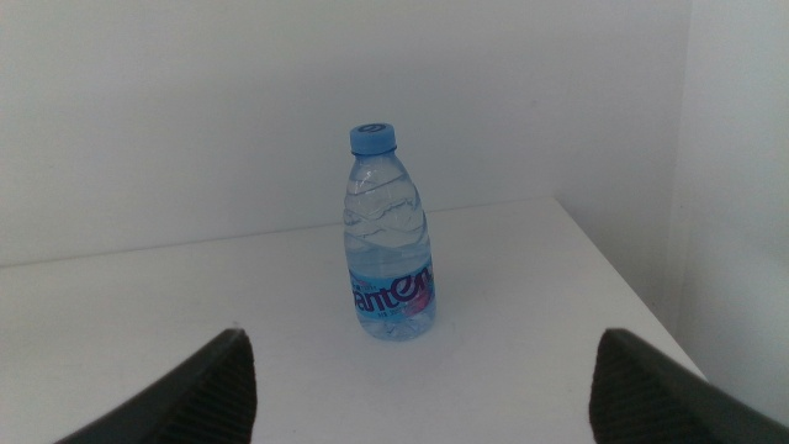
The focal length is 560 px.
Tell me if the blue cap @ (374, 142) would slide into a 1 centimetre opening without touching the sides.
no
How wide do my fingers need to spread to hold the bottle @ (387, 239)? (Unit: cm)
roughly 6.1 centimetres
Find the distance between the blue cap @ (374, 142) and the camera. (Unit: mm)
roughly 376 millimetres
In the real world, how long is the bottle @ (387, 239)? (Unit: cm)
roughly 16.7 centimetres
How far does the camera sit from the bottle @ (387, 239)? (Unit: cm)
roughly 39.7 centimetres
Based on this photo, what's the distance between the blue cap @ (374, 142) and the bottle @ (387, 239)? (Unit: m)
roughly 0.070 metres
